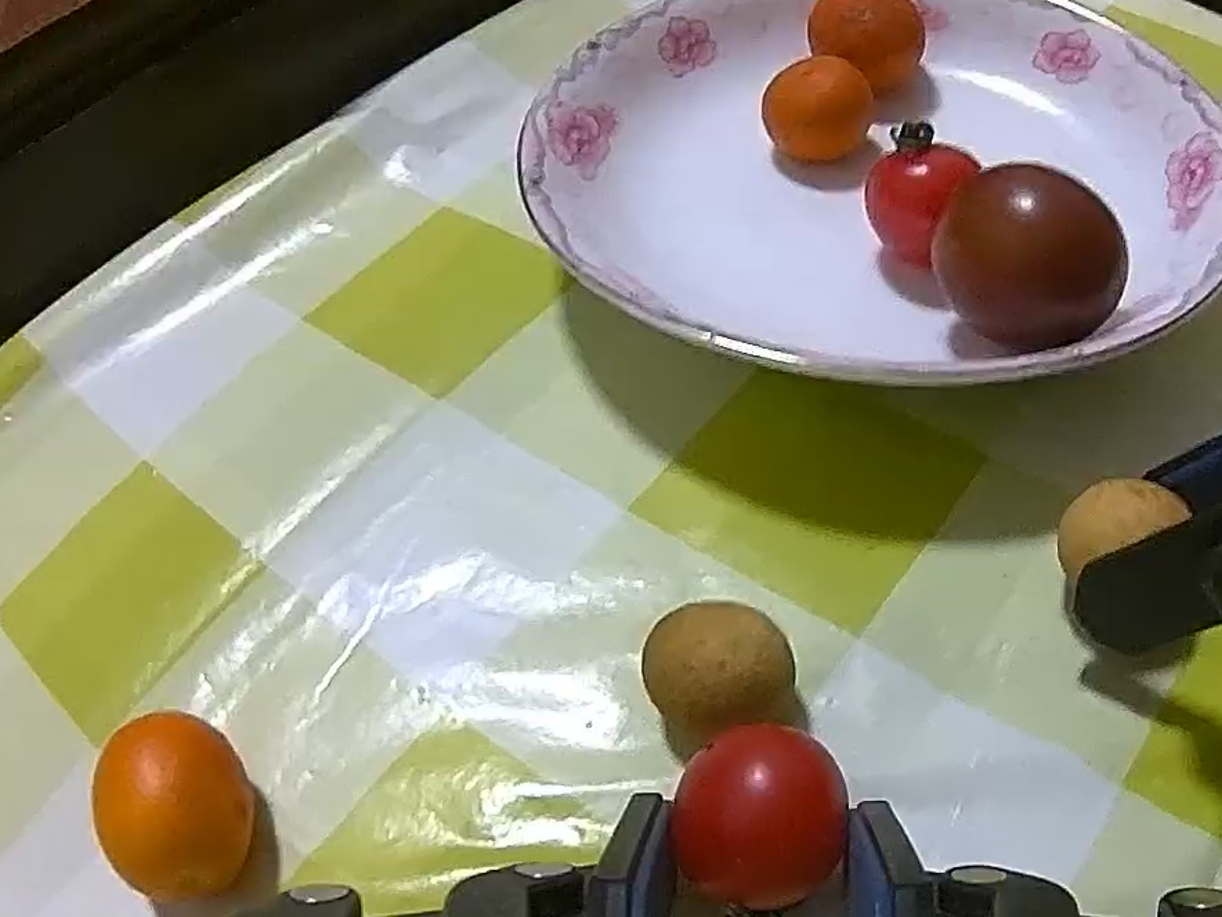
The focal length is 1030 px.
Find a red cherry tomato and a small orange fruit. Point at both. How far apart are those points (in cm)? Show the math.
Red cherry tomato: at (755, 823), depth ~ 15.1 cm
Small orange fruit: at (172, 793), depth ~ 15.3 cm
Difference across the image ~ 10.0 cm
Depth difference = 15.3 - 15.1 = 0.2 cm
Distance = sqrt(difference across the image**2 + depth difference**2) = sqrt(10.0**2 + 0.2**2) = 10.0 cm
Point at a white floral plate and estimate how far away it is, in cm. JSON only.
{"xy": [655, 187], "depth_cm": 26.1}
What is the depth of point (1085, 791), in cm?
18.0
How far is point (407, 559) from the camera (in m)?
0.21
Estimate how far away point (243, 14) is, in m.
0.26
